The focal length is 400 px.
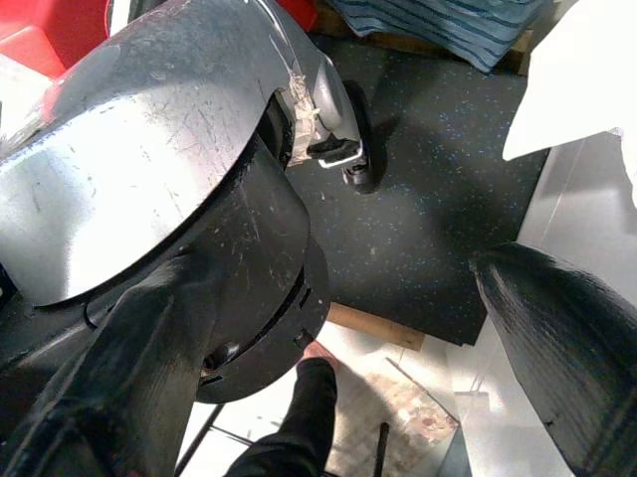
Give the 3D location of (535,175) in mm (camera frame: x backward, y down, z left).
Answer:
(-641, -92, -355)

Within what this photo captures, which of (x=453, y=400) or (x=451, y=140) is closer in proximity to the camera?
(x=451, y=140)

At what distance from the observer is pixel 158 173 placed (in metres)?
0.105

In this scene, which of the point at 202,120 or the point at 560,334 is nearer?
the point at 560,334

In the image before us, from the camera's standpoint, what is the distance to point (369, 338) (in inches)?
33.84

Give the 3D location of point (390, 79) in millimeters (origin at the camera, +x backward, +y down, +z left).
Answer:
(-669, -258, -124)

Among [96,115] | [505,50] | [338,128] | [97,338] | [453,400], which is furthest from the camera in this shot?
[453,400]

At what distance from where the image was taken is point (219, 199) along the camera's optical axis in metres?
0.113

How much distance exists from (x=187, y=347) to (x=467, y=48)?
2.118 feet

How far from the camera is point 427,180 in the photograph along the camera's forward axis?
0.683m

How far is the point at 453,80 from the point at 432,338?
19.65 inches

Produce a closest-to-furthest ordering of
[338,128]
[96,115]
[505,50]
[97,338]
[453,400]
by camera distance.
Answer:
[97,338]
[96,115]
[338,128]
[505,50]
[453,400]

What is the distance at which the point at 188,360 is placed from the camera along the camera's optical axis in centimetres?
7.5

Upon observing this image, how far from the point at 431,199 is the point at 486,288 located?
0.615m

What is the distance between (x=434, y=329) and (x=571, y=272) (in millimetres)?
694

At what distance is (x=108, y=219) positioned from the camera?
0.334ft

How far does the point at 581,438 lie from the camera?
0.066 meters

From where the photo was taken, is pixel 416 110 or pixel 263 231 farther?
pixel 416 110

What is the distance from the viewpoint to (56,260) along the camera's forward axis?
0.333 ft

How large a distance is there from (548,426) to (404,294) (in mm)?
669

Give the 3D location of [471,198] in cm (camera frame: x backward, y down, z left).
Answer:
(-67.1, -5.8, -26.1)

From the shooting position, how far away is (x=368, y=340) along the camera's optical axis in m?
0.860

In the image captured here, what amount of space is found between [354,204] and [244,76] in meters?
0.593
